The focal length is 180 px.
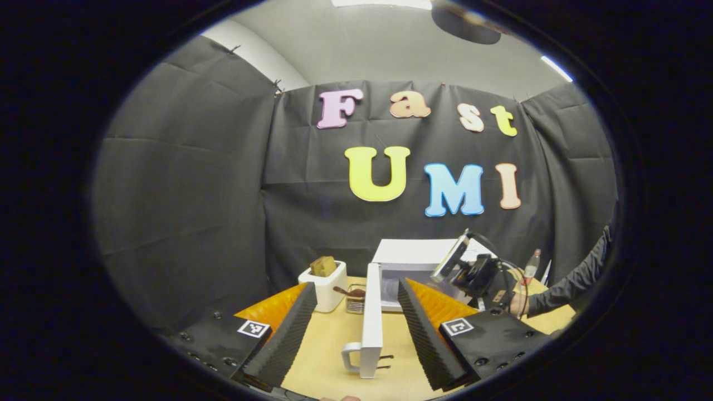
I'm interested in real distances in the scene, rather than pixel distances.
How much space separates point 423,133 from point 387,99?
35.4 centimetres

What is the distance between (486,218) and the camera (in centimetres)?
85.5

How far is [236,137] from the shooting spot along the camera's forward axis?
2.352 feet

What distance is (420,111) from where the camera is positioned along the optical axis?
3.053 feet

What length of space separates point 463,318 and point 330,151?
1.020 m

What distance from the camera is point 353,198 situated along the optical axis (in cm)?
94.2

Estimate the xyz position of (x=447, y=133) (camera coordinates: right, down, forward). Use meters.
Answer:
(0.542, -0.483, 0.905)

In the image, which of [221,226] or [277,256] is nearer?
[221,226]

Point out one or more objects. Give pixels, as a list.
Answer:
- tabletop (326, 356)
- open door (370, 323)

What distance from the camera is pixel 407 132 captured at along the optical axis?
0.948m

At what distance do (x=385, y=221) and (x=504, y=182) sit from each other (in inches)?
32.60

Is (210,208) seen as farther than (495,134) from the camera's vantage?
No

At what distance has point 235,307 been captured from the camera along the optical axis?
619mm

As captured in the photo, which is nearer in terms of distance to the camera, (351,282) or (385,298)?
(385,298)

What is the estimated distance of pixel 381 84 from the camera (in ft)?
3.186

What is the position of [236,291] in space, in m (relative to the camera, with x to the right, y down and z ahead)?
(-0.625, 0.509, 0.659)

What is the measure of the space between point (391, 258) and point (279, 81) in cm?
161.0

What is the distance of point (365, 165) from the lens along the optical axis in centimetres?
95.1
